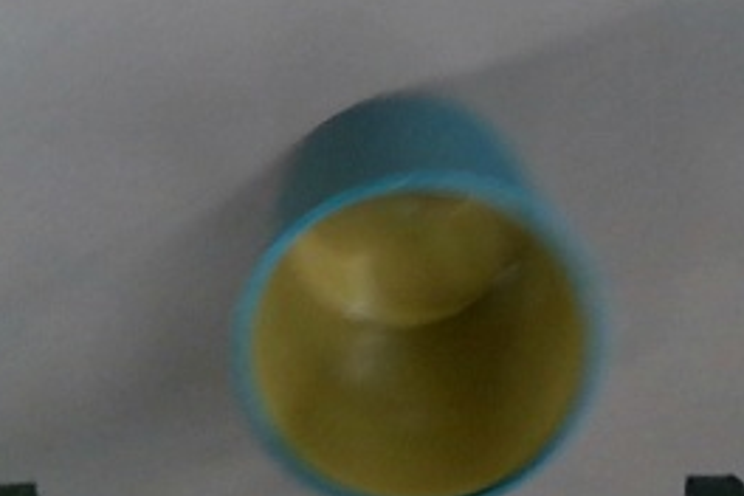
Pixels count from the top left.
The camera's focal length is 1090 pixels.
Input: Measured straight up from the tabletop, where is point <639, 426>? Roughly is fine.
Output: Approximately 0 cm
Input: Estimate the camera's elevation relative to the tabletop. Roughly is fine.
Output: Approximately 32 cm
